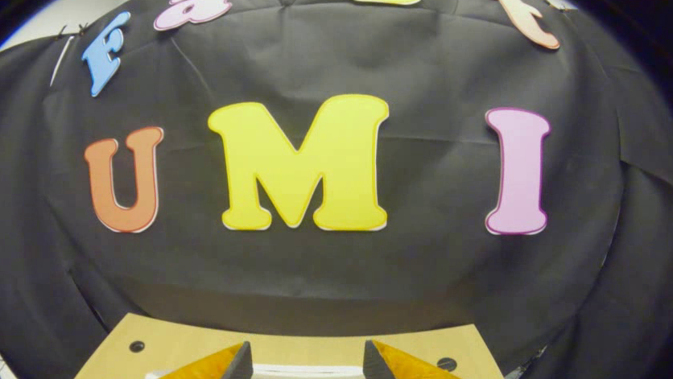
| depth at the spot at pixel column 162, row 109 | 477 millimetres |
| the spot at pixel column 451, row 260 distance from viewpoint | 505 millimetres |
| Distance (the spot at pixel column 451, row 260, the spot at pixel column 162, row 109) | 769 millimetres |
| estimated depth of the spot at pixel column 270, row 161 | 495 millimetres |
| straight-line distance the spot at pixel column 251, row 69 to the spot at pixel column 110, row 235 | 636 millimetres |
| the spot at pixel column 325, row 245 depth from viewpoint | 518 millimetres |
